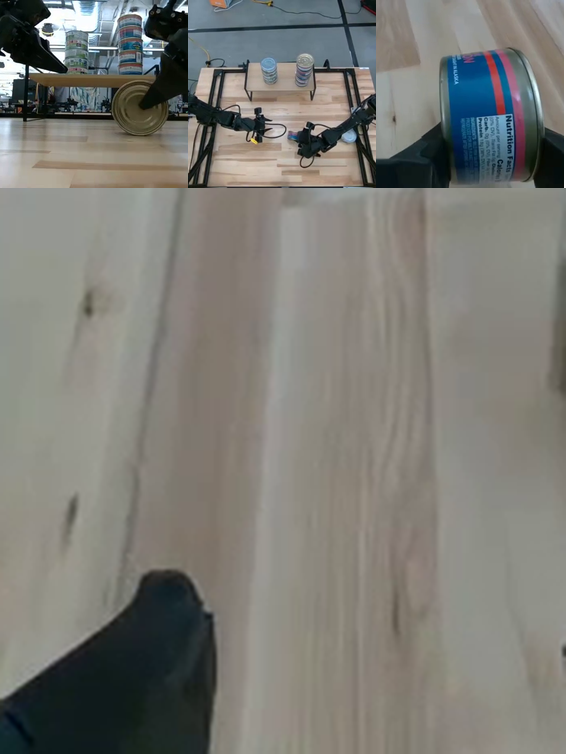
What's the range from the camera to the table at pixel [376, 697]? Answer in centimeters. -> Roughly 22.0 centimeters
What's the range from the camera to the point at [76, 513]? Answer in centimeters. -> Roughly 26.9 centimeters
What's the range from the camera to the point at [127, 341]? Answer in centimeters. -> Roughly 30.1 centimeters
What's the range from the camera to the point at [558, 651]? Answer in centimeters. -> Roughly 21.6 centimeters
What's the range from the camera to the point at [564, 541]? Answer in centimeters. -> Roughly 22.9 centimeters
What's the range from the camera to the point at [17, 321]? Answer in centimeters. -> Roughly 31.8 centimeters
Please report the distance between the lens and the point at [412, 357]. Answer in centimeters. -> Roughly 27.0 centimeters
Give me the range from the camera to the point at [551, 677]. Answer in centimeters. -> Roughly 21.3 centimeters
